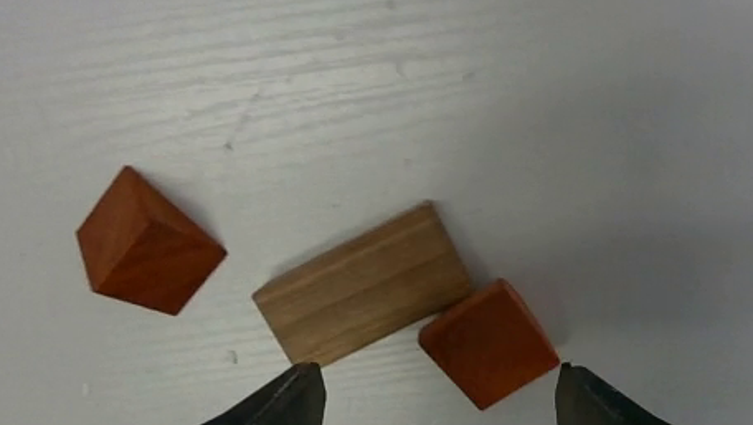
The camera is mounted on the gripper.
Operator: Knock the orange-red block at (151, 257) into the small orange block at (487, 341): which way does the small orange block at (487, 341) go on camera, left or right?
Robot: right
Operator: Camera's view: is leftward or rightward the way to push the small orange block at (487, 341) so it ends up touching the orange-red block at (151, 257)?
Robot: leftward
